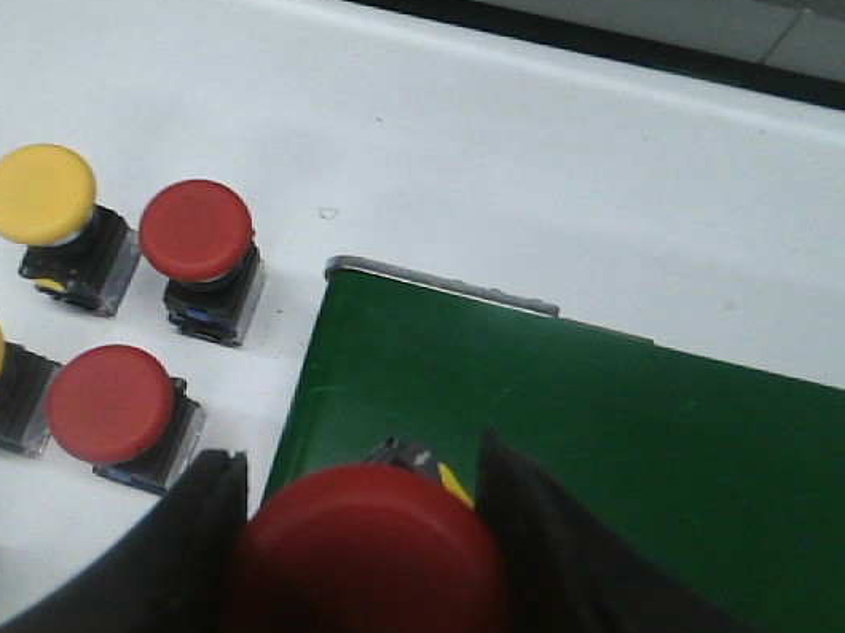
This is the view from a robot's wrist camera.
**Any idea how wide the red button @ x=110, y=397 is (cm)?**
Approximately 3.8 centimeters.

